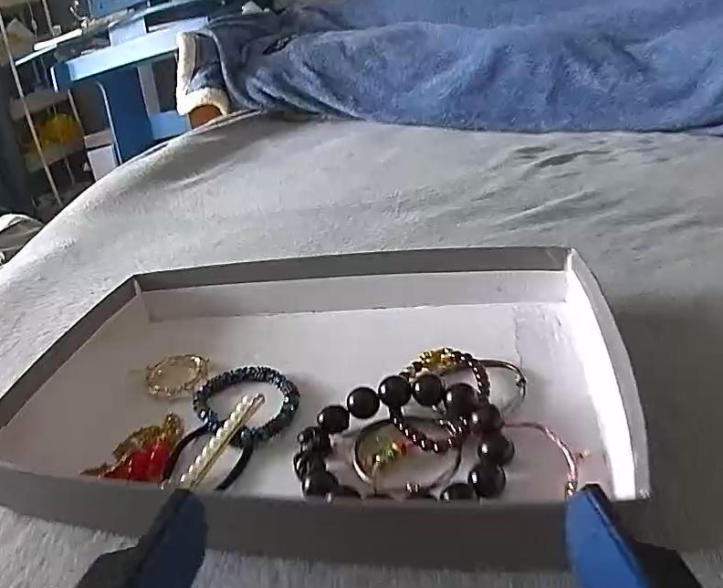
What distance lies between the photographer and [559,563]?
16.2 centimetres

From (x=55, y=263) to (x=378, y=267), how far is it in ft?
1.248

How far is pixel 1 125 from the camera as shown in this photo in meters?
1.738

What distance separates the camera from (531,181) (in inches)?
21.73

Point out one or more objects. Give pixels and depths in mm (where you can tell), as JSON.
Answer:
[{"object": "pearl hair clip", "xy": [222, 441], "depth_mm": 240}, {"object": "blue blanket", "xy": [571, 47], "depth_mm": 860}, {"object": "gold ring bracelet", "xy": [176, 378]}, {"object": "dark blue beaded bracelet", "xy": [288, 406]}, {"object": "shallow grey box lid", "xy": [352, 531], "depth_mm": 168}, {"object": "black bead bracelet", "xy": [398, 440]}]

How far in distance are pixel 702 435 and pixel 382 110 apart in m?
0.882

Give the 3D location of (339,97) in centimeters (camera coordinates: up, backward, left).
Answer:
(36.9, -100.9, 4.3)

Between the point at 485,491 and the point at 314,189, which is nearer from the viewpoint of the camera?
the point at 485,491

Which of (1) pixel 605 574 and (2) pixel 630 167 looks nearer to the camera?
(1) pixel 605 574

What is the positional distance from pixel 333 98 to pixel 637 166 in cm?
60.6

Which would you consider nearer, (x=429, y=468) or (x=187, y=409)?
(x=429, y=468)

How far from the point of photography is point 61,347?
0.981ft

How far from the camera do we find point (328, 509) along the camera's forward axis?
164 mm

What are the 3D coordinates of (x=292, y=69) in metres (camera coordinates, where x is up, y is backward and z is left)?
(0.436, -1.025, 0.134)

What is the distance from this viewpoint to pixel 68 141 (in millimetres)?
1992

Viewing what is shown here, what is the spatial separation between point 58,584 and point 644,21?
1.103 meters

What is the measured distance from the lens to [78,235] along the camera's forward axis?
60.1cm

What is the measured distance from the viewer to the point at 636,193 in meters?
0.500
